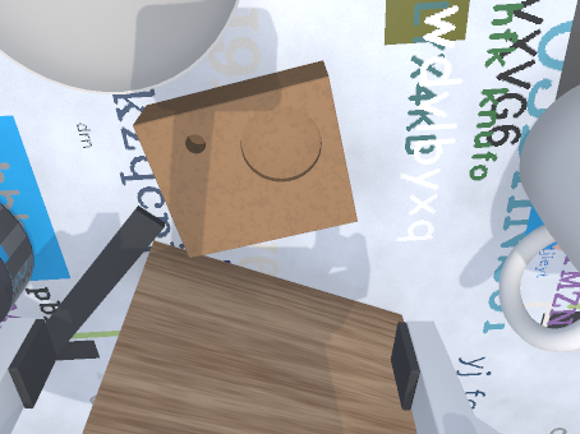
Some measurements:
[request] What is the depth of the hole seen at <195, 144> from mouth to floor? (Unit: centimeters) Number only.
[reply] 1.0
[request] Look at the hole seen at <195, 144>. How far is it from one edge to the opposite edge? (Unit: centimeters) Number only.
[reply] 0.9
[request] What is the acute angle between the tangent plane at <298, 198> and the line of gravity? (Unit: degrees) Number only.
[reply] 90
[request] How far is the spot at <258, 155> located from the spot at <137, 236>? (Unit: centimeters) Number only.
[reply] 8.7
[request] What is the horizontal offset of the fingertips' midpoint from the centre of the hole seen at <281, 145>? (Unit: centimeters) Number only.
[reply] 2.6
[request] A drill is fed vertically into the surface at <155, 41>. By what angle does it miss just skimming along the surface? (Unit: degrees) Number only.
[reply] 35
